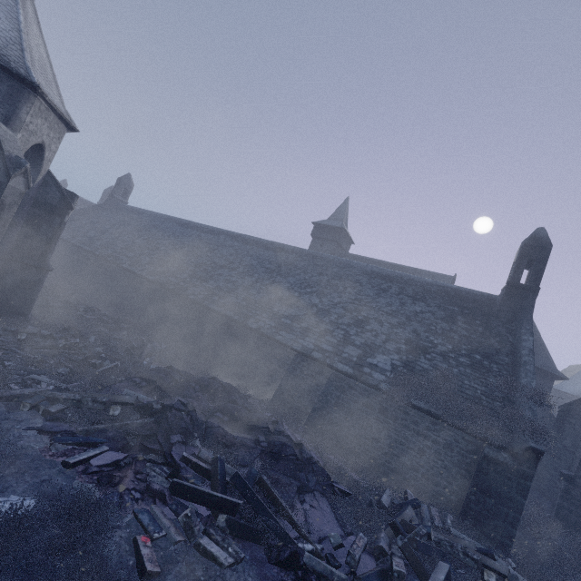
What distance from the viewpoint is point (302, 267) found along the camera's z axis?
64.2 feet

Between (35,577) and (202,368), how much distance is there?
10179 millimetres

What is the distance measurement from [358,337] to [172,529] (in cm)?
999

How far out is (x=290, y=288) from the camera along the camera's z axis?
56.2 feet

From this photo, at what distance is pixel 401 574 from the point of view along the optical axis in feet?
17.2

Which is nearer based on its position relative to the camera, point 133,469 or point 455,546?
point 133,469

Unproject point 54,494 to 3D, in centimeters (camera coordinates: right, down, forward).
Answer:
(-348, 301, 429)

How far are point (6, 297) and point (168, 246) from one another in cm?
1388

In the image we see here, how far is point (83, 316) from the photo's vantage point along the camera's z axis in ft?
46.2

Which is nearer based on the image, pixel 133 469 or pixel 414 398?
pixel 133 469

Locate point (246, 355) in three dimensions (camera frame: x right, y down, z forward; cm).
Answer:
(-215, 317, 1419)

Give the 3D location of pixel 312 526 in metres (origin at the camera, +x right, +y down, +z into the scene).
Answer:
(0.46, 4.94, 6.06)

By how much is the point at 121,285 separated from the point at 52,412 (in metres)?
16.0

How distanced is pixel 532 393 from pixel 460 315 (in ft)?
16.0

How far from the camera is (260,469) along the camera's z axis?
7262 mm

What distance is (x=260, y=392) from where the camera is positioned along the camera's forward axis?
1333 centimetres

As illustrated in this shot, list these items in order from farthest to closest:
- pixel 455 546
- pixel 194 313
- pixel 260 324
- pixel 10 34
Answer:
pixel 194 313 > pixel 260 324 > pixel 10 34 > pixel 455 546

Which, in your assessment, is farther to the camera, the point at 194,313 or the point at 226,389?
the point at 194,313

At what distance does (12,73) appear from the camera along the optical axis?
8.06 meters

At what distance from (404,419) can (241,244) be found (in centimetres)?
1784

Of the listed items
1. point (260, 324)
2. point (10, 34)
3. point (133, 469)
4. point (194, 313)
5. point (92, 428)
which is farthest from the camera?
point (194, 313)

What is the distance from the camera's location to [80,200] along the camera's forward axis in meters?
46.2

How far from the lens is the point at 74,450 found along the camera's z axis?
5.81m
